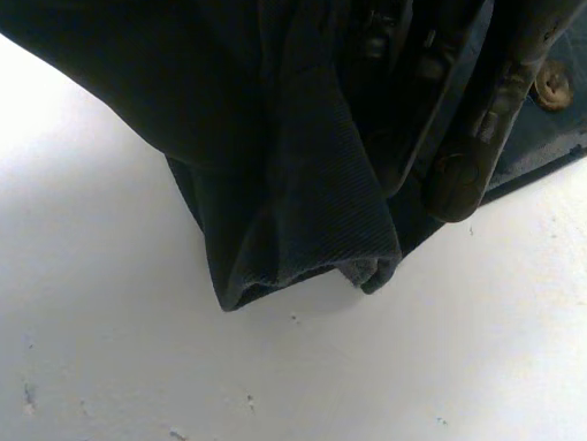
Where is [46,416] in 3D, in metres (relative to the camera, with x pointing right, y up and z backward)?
(-0.053, -0.042, -0.099)

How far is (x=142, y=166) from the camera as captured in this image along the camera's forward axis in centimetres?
12.0

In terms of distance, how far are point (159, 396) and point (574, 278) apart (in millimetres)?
139

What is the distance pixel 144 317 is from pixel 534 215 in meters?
0.132

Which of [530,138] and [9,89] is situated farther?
[530,138]

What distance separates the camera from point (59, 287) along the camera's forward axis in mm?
107

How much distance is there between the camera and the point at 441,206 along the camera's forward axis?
108mm

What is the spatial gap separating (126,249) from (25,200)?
2.6cm

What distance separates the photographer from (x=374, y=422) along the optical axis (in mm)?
118

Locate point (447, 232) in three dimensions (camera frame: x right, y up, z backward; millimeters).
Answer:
(49, -4, -143)

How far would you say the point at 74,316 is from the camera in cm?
10.6

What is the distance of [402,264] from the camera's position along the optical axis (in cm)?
13.4

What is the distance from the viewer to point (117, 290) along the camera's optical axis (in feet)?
0.362

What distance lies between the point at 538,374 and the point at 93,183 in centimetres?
14.0

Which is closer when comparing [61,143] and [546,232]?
[61,143]

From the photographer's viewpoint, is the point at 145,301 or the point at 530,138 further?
the point at 530,138

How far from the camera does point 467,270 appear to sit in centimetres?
14.1
